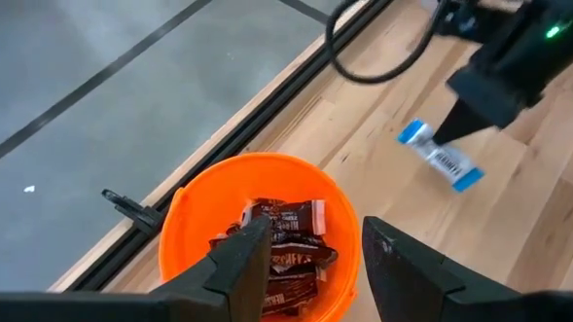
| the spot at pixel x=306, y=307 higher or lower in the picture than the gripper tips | lower |
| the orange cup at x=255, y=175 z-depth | 0.279 meters |
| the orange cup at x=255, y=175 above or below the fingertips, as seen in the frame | above |
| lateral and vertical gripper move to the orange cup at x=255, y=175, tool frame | left 0.042 meters / down 0.038 meters |
